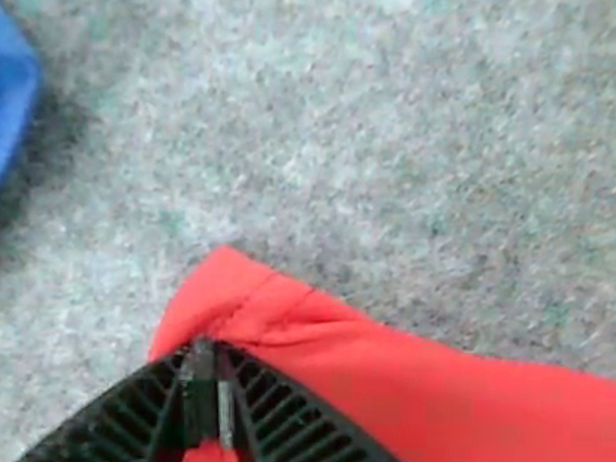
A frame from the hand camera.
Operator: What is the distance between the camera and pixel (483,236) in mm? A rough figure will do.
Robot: 132mm.
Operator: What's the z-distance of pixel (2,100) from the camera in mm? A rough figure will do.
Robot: 96mm.
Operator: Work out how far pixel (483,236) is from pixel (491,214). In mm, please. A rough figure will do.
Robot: 4mm.
